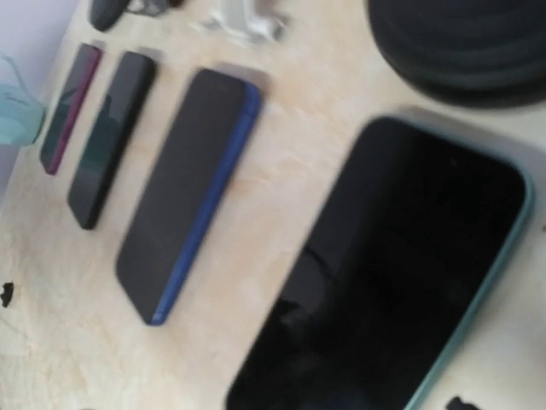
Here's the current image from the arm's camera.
1. Depth to pixel x=521, y=231, please. Answer in centimeters.
12.2 cm.
2. How far away from the viewer does pixel x=194, y=179 sit? Answer in centimeters.
23.2 cm.
3. How far into the scene is pixel x=322, y=254, counting from the camera? Answer in centimeters.
16.6 cm.
4. Is pixel x=95, y=38 more remote from the camera than pixel x=379, y=100?
Yes.
